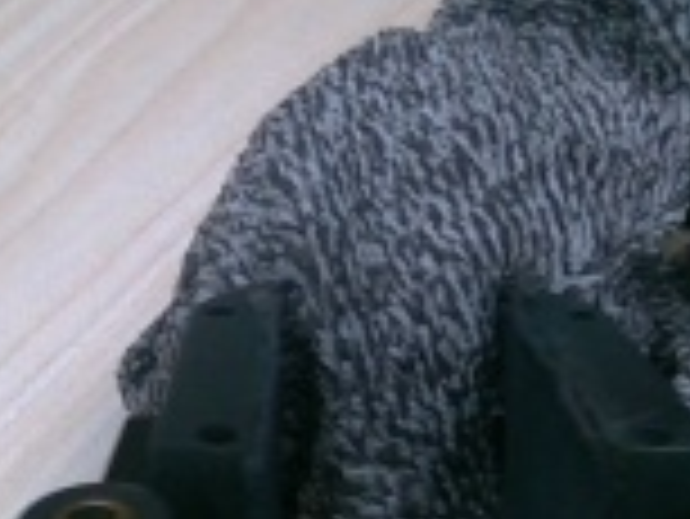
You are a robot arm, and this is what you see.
Question: ok so the surface at [263, 503] and the surface at [326, 227], which one is further away from the camera in this shot
Answer: the surface at [326, 227]

Question: Check which of the surface at [534, 254] and the surface at [78, 128] is farther from the camera.
Answer: the surface at [78, 128]

Question: State how much farther from the camera the surface at [47, 164] is than the surface at [678, 363]. I need it in inches.
Answer: about 3.2 inches

Question: What's the distance to the surface at [462, 503] from the camera position in inches?
Answer: about 3.9 inches

